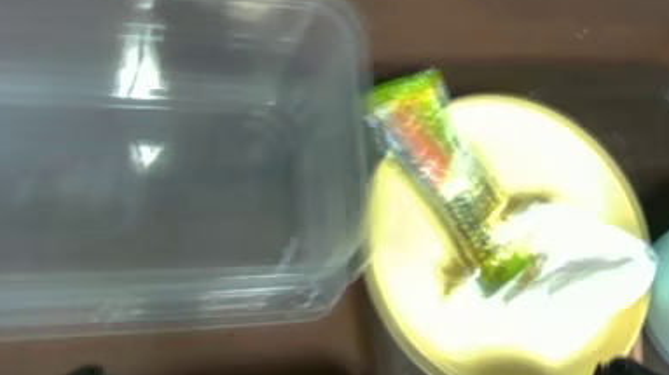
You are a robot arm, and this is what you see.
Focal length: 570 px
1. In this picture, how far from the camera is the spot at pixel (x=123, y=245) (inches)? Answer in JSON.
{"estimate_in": 11.8}
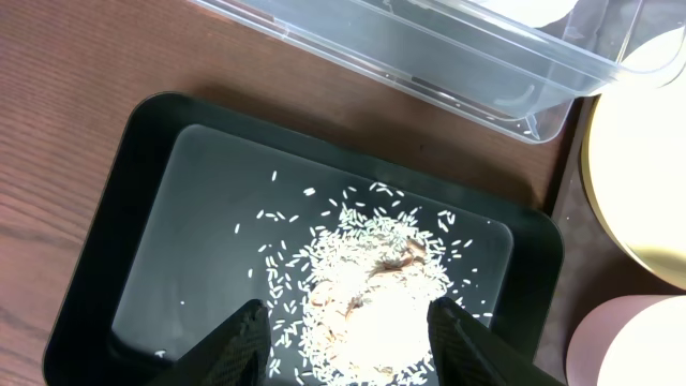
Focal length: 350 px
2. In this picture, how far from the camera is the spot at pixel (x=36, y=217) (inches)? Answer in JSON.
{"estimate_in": 9.3}
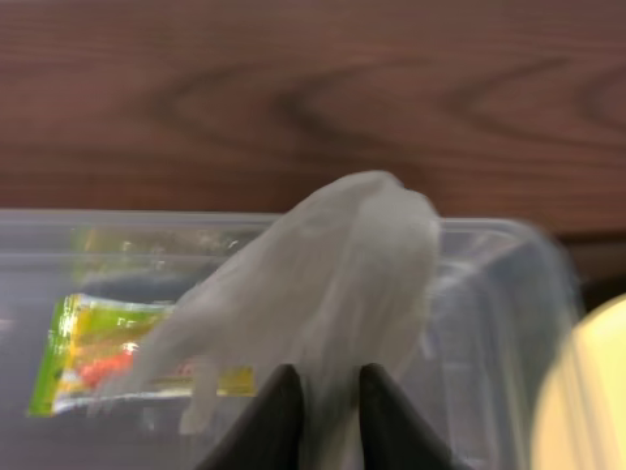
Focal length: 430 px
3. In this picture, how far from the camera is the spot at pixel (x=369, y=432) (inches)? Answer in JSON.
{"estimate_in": 2.6}
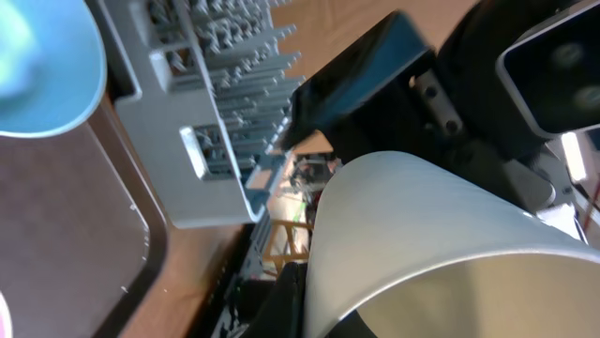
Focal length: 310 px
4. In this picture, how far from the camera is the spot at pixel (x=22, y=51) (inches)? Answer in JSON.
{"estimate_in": 8.1}
